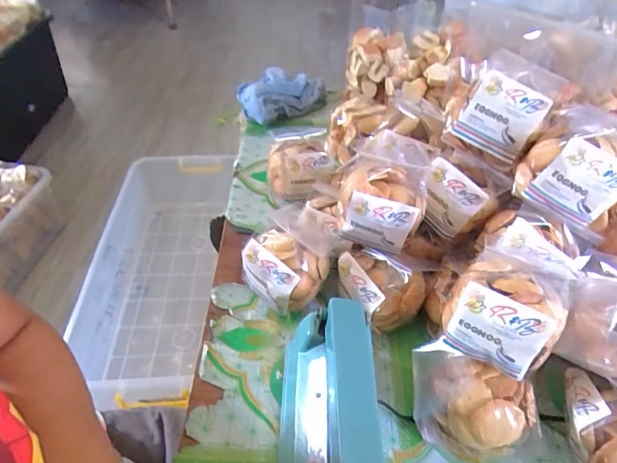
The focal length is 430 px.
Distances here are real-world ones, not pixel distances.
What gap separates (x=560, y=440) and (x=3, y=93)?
2.164m

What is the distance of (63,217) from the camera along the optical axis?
1.506m

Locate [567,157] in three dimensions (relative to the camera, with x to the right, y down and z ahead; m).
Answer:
(0.237, -0.068, 0.392)

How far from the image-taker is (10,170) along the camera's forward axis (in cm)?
131.6

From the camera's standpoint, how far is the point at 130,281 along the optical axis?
1296 millimetres

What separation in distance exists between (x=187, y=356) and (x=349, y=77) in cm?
79.9

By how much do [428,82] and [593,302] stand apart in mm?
426

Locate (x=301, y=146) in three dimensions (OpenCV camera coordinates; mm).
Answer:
(-10, -125, 630)

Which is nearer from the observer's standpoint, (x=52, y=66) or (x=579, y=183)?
(x=579, y=183)

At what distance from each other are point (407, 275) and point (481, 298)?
93 mm

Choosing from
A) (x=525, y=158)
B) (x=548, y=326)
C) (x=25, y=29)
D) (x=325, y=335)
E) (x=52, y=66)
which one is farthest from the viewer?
(x=52, y=66)

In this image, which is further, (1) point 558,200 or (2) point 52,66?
(2) point 52,66

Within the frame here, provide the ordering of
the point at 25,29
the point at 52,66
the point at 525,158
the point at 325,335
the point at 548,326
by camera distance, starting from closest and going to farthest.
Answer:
the point at 548,326 → the point at 325,335 → the point at 525,158 → the point at 25,29 → the point at 52,66

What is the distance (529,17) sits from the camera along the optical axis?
699 mm

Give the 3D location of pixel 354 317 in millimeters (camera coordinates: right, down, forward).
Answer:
(40, 76, 375)

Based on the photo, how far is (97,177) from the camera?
1735 millimetres

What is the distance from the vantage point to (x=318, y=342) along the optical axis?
0.394 metres

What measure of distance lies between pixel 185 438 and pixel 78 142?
71.53 inches

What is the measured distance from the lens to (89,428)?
33.1 cm

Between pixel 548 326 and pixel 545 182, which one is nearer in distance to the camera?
pixel 548 326

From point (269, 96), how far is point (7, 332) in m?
0.587

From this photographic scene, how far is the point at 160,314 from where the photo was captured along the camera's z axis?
122.4 cm

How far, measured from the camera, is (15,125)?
1827 millimetres
